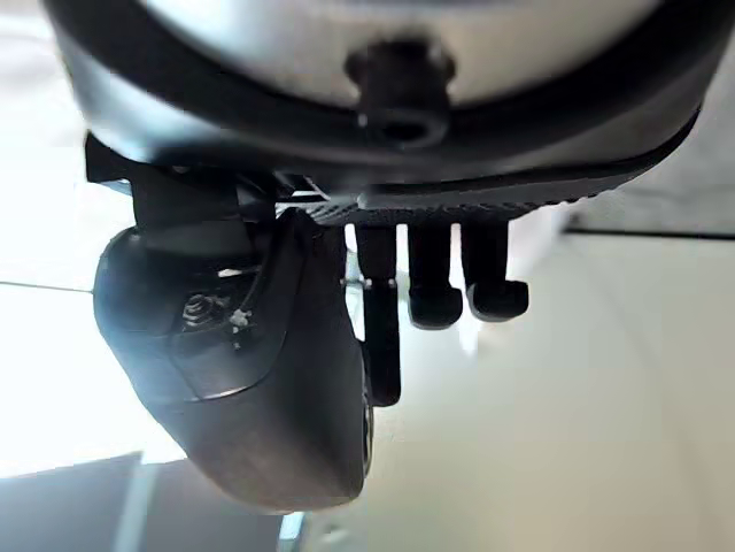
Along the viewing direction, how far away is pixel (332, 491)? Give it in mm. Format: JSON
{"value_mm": 81}
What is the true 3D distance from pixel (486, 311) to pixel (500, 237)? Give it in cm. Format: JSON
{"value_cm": 2.9}
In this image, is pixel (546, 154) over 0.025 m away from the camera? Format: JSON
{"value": true}
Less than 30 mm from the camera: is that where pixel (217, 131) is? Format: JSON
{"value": false}
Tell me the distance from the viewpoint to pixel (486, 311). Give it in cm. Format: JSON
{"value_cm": 13.7}
